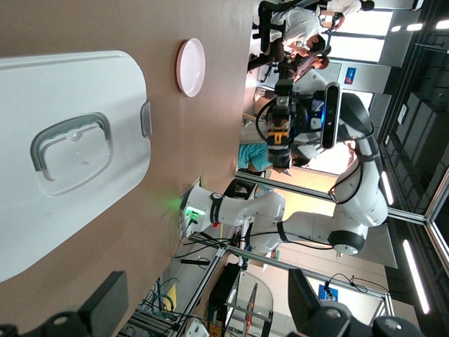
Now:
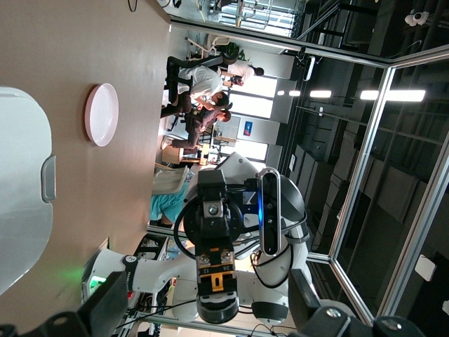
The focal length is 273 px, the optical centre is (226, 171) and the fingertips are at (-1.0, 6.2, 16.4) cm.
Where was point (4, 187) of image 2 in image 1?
[115, 124]
